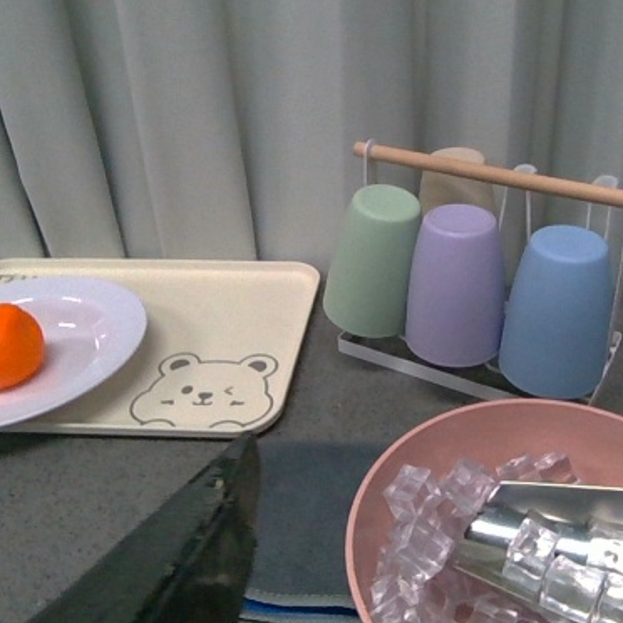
Relative to the jaws, the side-to-side position of the green cup located at 364,300 is 0.04 meters left.
Depth-wise, along the approach, the green cup located at 364,300 lies in front of the fingers by 0.38 meters.
